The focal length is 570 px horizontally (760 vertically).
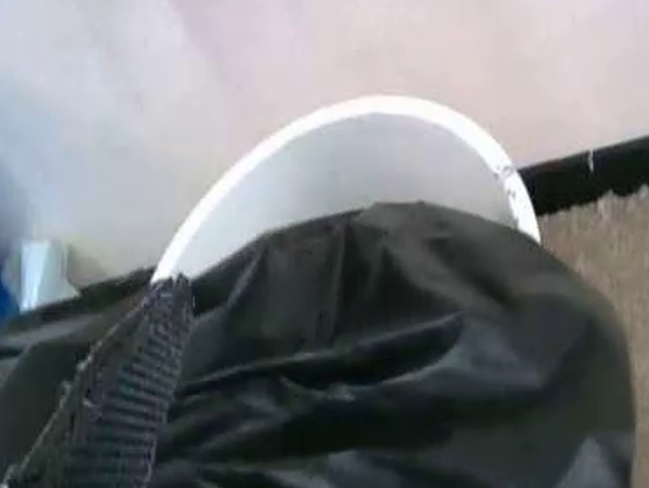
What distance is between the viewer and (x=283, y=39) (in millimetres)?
563

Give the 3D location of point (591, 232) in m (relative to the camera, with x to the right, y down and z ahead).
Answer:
(0.289, -0.009, 0.598)

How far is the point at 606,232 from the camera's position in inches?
23.26

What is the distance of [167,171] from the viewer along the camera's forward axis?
685 millimetres

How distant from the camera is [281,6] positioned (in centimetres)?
54.1

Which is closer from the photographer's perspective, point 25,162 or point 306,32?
point 306,32

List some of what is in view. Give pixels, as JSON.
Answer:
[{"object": "bag", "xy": [386, 373]}]

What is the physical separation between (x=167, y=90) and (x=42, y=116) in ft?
0.52

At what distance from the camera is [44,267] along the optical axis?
736 millimetres

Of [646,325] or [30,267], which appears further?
[30,267]

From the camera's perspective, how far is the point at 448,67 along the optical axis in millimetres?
554

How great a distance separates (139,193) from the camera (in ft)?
2.34

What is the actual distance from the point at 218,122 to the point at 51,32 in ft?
0.56

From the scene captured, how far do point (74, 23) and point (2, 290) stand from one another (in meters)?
0.32

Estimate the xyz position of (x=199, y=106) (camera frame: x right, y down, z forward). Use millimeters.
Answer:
(-132, -109, 622)

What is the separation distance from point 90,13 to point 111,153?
0.14 meters

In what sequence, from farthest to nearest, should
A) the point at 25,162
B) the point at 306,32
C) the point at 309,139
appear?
the point at 25,162 > the point at 306,32 > the point at 309,139

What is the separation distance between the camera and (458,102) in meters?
0.58
